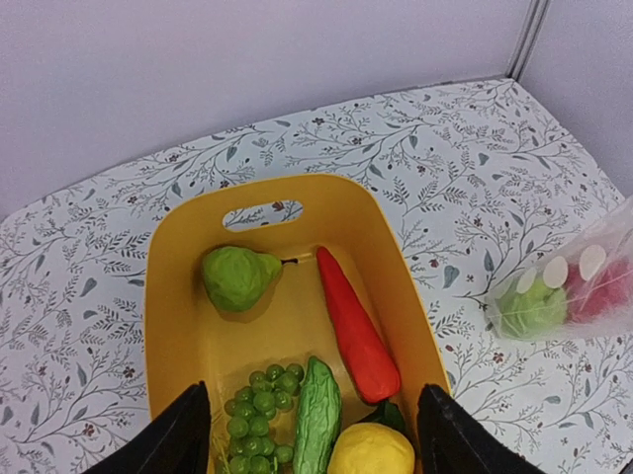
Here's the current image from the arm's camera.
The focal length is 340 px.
1. How far is the green pear seen at (238, 274) from my fingertips? (Unit: cm)
about 22.9 cm
2. State the gripper-frame displacement from the fingertips to the green round fruit seen at (238, 427). (Unit: cm)
left: 6.3 cm, down: 16.4 cm, forward: 8.9 cm
3. Give me the side offset to the red-orange tapered vegetable seen at (372, 369), measured from the fingertips. (Unit: cm)
right: 5.3 cm
4. Along the direction of approach, how far does the red-orange tapered vegetable seen at (372, 369) lie ahead of the tips? (Unit: cm)
about 14.4 cm
